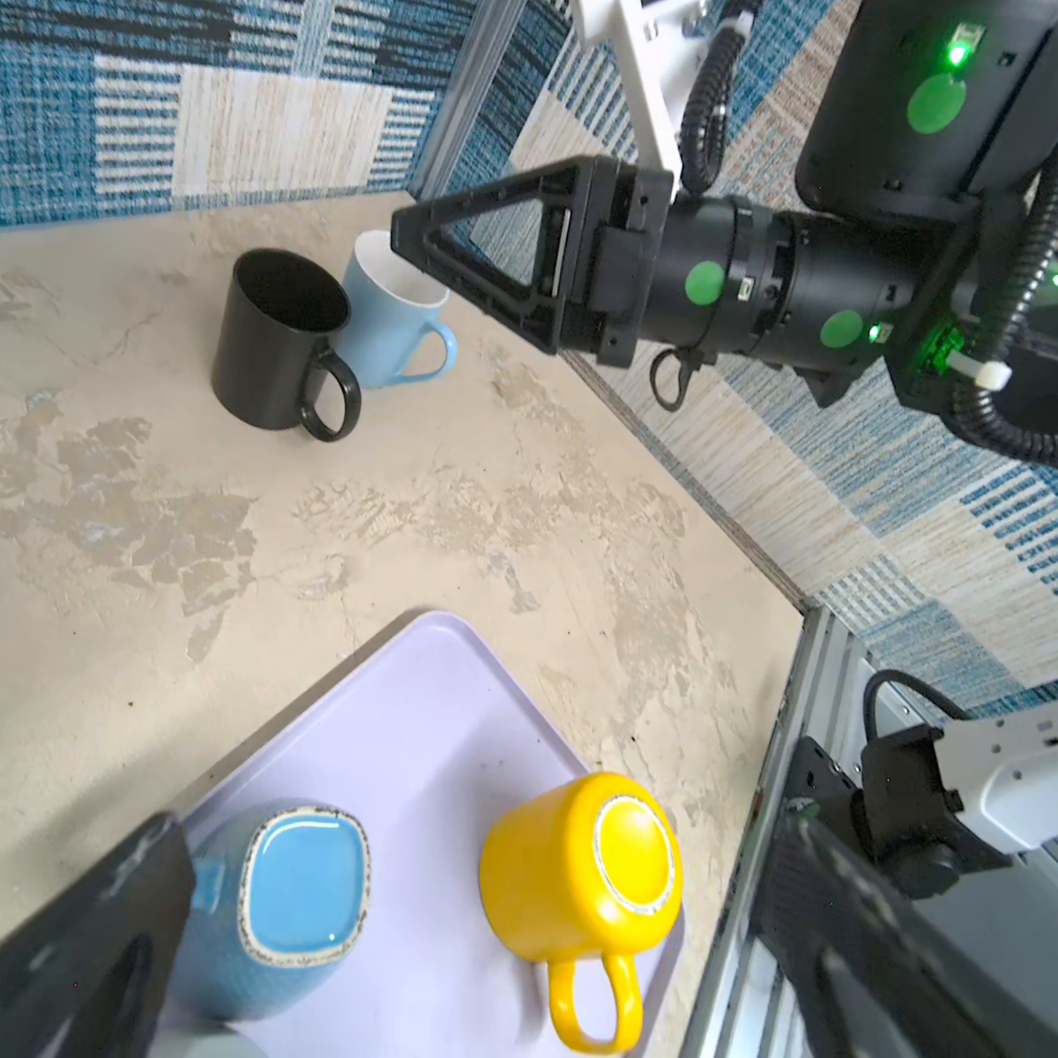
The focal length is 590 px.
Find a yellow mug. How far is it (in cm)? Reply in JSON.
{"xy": [584, 853], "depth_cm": 29.2}
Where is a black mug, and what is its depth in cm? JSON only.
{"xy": [307, 302], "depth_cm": 45.2}
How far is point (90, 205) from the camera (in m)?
0.503
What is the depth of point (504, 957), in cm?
33.8
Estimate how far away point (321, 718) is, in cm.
36.0
